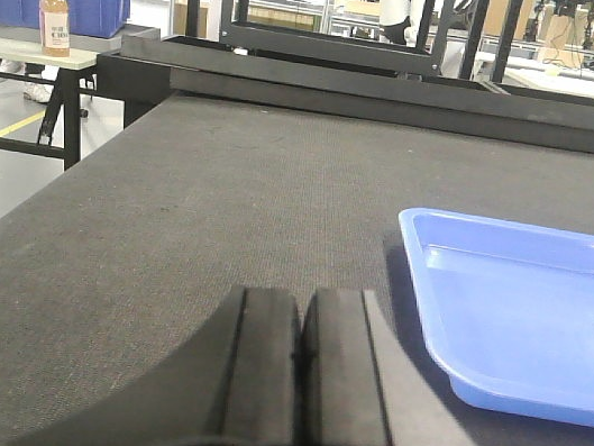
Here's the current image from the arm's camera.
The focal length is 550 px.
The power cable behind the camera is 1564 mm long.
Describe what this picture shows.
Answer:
A robot gripper's dark fingers point over a dark tabletop with an empty blue tray on the right, and a bottle and other tables can be seen in the background.
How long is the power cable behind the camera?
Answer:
The power cable is 1564 mm long.
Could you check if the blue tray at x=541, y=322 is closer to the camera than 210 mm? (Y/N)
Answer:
N
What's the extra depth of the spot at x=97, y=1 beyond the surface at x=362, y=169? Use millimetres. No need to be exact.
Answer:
713
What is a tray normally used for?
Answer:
A tray is normally used for holding or carrying items.
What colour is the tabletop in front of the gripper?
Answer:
Dark grey or black.
